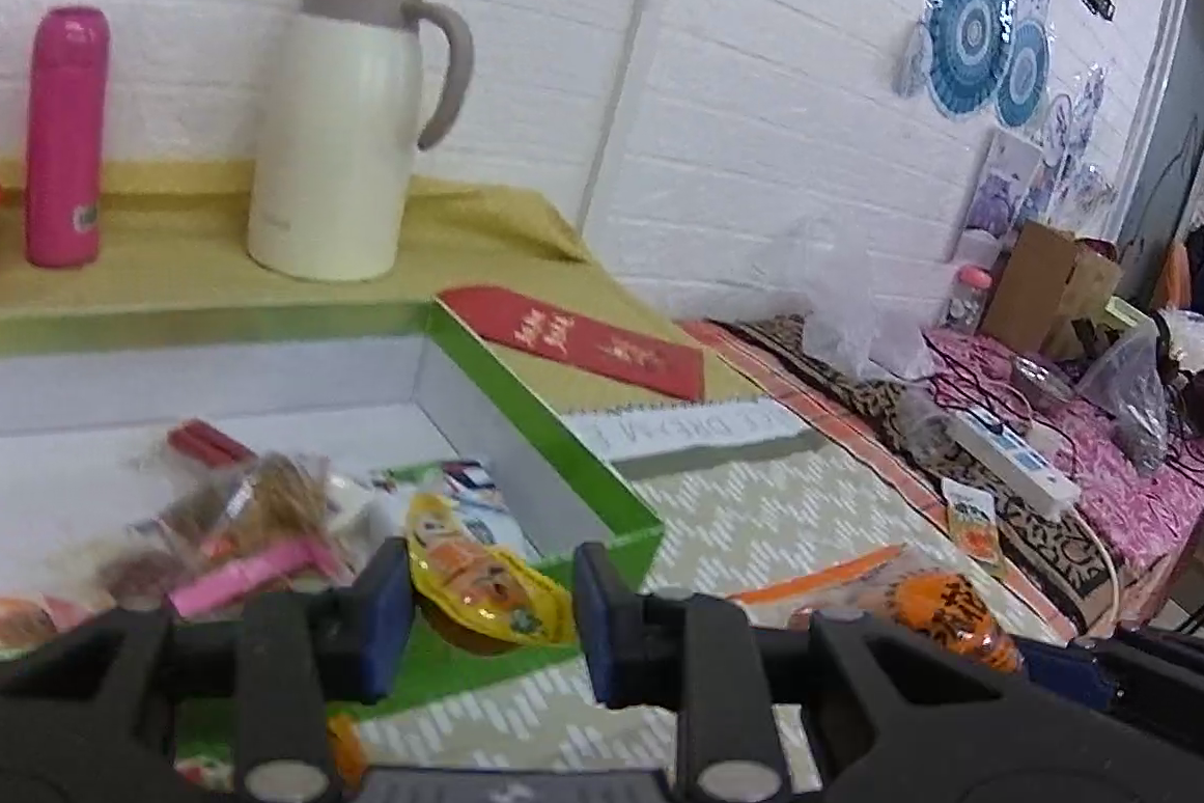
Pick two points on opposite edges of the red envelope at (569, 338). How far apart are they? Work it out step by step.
True size ~ 22.7 cm
Edge pixels: (437, 296), (703, 381)
Size in the image = sqrt((703 - 437)**2 + (381 - 296)**2) = 279 px
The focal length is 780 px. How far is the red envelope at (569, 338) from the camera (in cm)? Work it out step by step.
Depth = focal length * true size / size in the image = 780 * 22.7 / 279 = 63.5 cm
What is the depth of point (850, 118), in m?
0.998
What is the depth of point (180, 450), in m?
0.350
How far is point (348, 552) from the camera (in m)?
0.270
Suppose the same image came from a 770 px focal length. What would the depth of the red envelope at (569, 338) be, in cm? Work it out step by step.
Depth = focal length * true size / size in the image = 770 * 22.7 / 279 = 62.6 cm
